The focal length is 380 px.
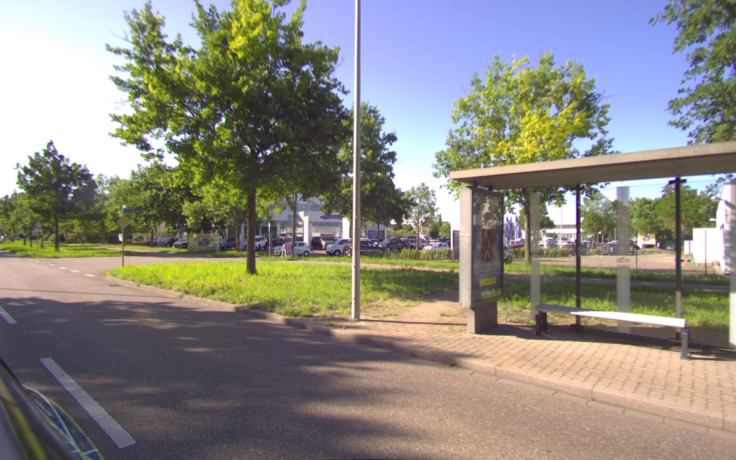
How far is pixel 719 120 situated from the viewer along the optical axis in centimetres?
691

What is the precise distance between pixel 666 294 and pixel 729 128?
389 cm

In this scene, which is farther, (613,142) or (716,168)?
(613,142)

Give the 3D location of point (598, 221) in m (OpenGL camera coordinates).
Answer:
(31.09, 0.95, -50.32)

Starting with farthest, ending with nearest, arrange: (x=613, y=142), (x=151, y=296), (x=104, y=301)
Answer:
(x=613, y=142) → (x=151, y=296) → (x=104, y=301)

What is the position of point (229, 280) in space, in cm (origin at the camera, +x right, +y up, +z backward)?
(-418, -157, -1198)

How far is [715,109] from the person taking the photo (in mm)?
6418

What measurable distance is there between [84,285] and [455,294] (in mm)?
12494

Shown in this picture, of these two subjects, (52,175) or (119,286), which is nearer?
(119,286)

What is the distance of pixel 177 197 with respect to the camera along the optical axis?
154 ft

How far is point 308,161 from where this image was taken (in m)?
11.9

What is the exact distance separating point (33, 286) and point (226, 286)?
7.47 meters

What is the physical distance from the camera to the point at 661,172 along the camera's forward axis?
16.9 ft

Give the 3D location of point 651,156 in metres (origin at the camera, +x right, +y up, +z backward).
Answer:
(3.22, 0.79, -4.27)

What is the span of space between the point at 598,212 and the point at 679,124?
52967 millimetres

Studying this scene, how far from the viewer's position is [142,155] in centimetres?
1141

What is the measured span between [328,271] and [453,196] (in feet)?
30.8

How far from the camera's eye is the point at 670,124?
22.9ft

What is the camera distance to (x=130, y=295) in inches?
424

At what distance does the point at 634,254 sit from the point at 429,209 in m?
27.9

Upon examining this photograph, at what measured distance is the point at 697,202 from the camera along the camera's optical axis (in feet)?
152

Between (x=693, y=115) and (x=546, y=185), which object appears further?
(x=693, y=115)

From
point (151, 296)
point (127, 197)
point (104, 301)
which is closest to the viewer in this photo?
point (104, 301)
